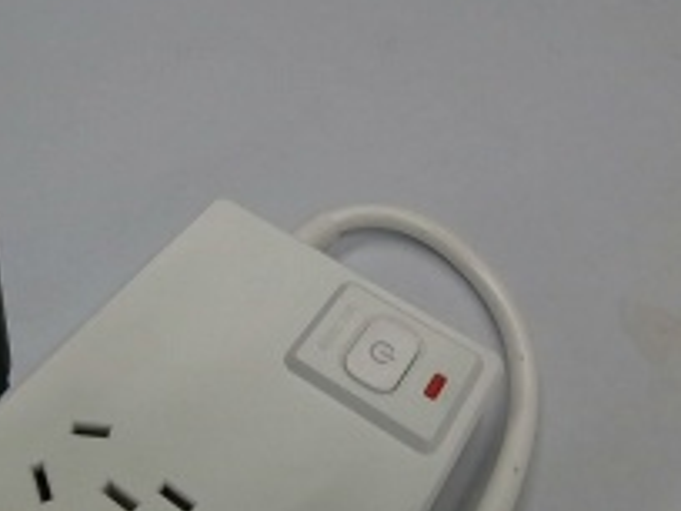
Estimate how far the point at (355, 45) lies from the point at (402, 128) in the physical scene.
Estimated: 4.7 cm.
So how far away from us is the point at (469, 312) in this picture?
20.8 cm, roughly.
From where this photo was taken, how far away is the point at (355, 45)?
Somewhere near 27.8 cm.
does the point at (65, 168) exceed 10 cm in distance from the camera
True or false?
True.
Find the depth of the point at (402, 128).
Its depth is about 25.3 cm.
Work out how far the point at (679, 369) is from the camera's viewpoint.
Close to 20.6 cm.
